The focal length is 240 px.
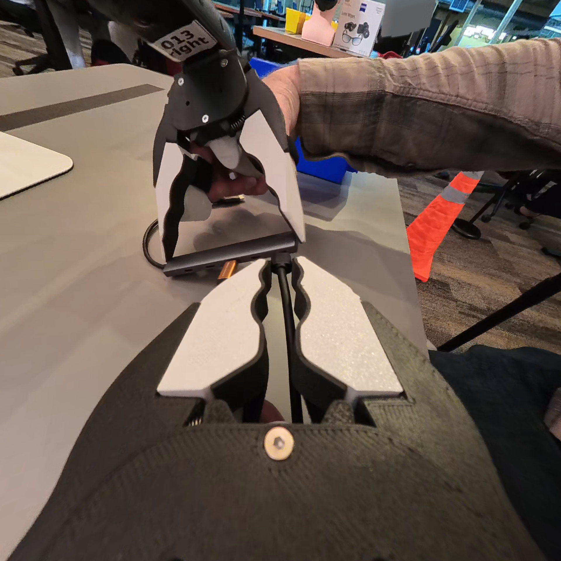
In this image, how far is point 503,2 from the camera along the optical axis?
14.611 feet

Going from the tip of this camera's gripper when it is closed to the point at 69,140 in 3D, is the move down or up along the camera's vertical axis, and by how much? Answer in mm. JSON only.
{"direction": "up", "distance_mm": 189}

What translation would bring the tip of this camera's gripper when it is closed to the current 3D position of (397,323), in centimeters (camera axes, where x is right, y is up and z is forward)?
(11.4, -5.3, 8.6)

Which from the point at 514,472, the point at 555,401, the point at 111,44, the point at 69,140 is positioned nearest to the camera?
the point at 514,472

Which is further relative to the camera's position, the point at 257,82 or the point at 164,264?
the point at 164,264

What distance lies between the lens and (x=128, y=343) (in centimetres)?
17.2

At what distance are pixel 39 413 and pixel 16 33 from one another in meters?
5.432

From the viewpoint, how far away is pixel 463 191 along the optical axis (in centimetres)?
111.0

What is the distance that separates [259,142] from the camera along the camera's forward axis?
175 millimetres

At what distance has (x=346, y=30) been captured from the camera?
144.1cm

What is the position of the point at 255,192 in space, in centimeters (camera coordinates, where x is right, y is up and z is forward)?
(-3.0, 10.4, 27.8)

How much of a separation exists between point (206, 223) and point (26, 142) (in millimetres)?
271

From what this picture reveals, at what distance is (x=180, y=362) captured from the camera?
0.070 m

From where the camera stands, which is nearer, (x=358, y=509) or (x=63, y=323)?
(x=358, y=509)

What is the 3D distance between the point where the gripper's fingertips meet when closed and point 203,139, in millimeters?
139

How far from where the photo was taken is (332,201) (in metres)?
0.365

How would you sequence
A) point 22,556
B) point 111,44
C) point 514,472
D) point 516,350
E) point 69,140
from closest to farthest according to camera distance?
point 22,556, point 514,472, point 516,350, point 69,140, point 111,44

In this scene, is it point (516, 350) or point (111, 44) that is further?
point (111, 44)

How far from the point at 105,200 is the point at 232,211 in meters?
0.143

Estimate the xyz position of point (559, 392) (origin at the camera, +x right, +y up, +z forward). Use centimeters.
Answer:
(25.7, -10.4, 21.7)

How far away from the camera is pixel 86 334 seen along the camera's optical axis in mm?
170

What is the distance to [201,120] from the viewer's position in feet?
0.611

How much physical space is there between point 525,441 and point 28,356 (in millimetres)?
398

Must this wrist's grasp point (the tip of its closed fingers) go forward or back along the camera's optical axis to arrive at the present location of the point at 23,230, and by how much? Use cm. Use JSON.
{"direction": "forward", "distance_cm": 7.8}

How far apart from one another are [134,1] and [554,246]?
10.269 ft

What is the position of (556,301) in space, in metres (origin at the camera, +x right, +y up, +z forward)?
(1.816, -0.139, 1.549)

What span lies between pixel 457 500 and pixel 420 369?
31 mm
